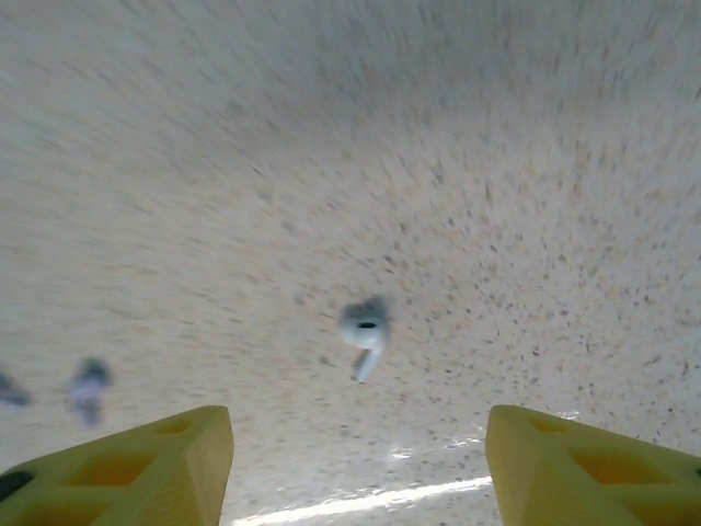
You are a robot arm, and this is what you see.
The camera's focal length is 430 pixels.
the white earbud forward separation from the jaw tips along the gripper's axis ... 97 millimeters
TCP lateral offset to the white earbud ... right: 4 millimeters
